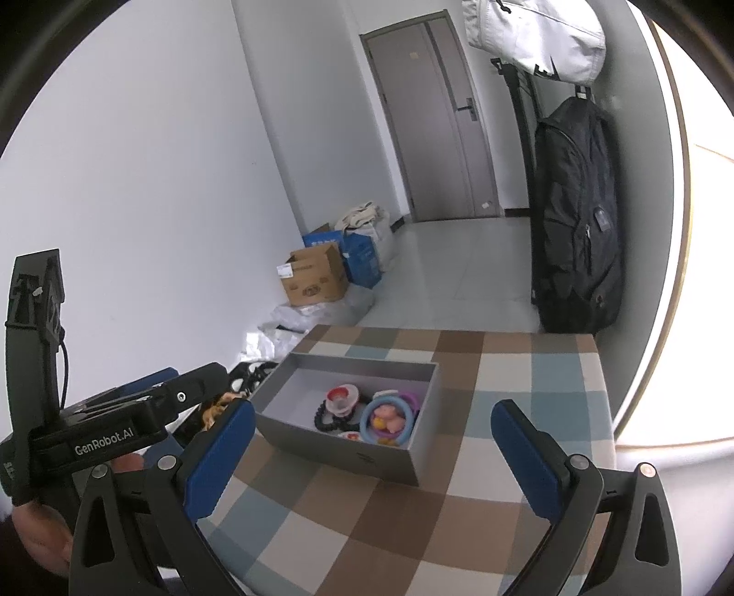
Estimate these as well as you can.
The 3D distance between the point at 363,154 and the point at 283,269 comes to 132 centimeters.
The distance from the point at 198,460 to the point at 427,134 is 262 centimeters.
distance from the point at 442,190 to the point at 406,381 is roughly 243 centimeters
Given the point at 283,269 and the point at 198,460, the farther one from the lens is the point at 283,269.
